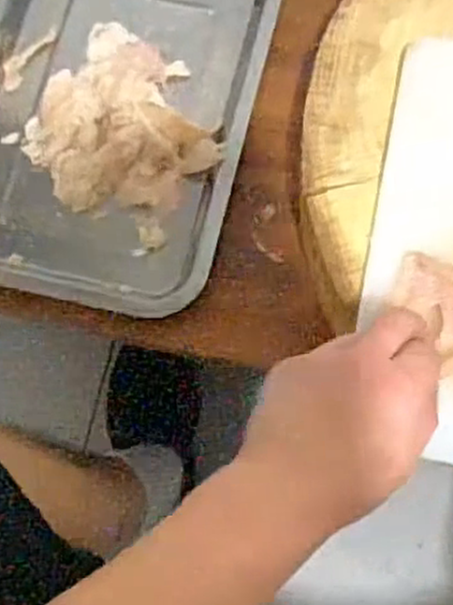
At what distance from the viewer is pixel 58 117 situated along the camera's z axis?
0.566 meters

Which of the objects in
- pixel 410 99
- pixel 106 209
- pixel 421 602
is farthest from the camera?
pixel 421 602

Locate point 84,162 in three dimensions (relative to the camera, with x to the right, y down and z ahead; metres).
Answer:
(-0.099, -0.096, 0.554)

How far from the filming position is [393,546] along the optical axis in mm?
769

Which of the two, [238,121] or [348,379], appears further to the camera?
[238,121]

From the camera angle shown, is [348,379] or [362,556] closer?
[348,379]

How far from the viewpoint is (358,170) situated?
0.489m

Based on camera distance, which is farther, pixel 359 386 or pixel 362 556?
pixel 362 556

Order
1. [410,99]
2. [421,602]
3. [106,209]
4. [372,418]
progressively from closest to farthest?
[372,418] < [410,99] < [106,209] < [421,602]

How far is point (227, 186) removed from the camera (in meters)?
0.546

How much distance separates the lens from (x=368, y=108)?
0.505m

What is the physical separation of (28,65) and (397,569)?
1.935 feet

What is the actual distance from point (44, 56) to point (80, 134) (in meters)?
0.091

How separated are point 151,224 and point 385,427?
0.274 m

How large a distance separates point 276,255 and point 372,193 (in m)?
0.093

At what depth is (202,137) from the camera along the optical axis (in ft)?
1.858

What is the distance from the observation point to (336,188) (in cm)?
48.5

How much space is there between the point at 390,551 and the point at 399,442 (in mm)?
482

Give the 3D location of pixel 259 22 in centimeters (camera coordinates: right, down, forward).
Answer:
(2.6, -20.5, 59.6)

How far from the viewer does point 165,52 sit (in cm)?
61.2

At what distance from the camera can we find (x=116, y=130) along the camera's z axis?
1.806 feet

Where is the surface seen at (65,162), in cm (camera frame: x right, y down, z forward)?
(-11.2, -9.6, 55.3)

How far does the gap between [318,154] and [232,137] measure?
86 mm
